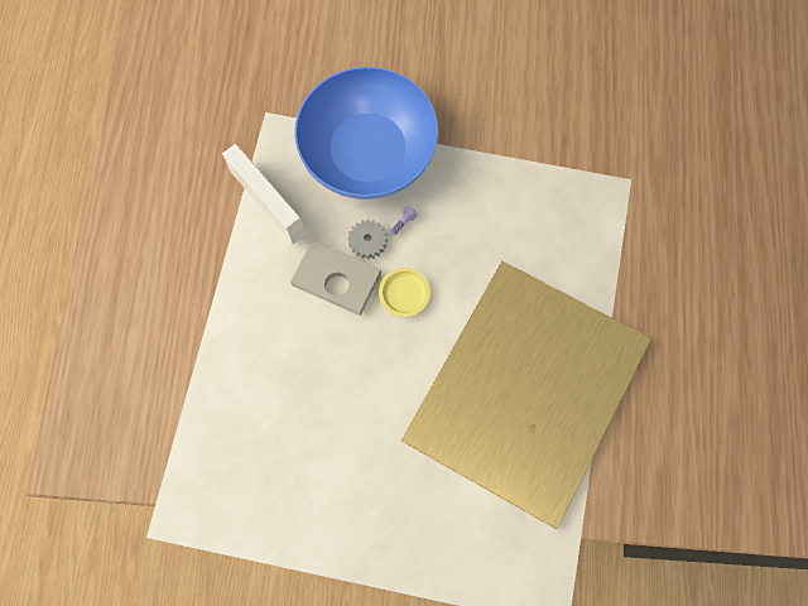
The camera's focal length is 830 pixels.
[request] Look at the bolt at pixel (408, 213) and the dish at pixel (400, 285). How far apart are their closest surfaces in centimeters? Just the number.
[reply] 3.7
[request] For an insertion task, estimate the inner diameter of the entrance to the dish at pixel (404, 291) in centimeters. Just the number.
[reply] 4.5
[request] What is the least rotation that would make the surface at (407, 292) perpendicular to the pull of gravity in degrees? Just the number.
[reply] 0
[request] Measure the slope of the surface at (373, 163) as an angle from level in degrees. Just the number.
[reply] 0
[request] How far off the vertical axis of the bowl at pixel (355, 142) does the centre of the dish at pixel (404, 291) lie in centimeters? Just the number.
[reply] 17.1
